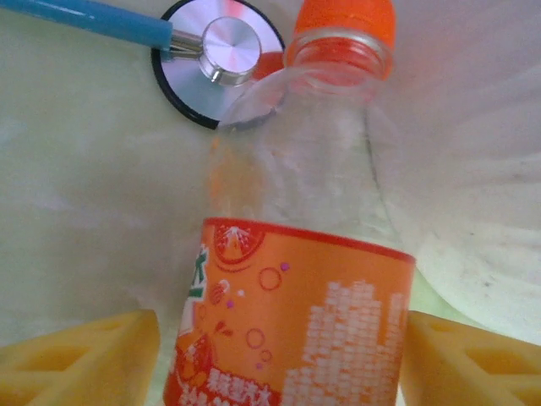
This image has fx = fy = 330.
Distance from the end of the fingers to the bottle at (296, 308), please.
3.3 centimeters

